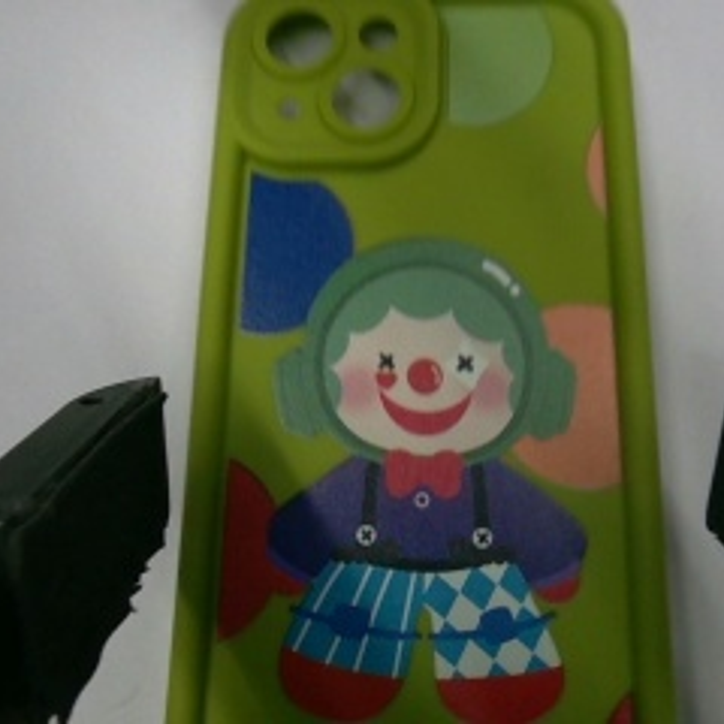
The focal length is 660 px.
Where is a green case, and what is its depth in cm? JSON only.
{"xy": [420, 565], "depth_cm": 10.1}
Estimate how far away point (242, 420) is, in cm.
10.8
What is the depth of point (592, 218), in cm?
11.3
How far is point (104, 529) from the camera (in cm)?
7.1
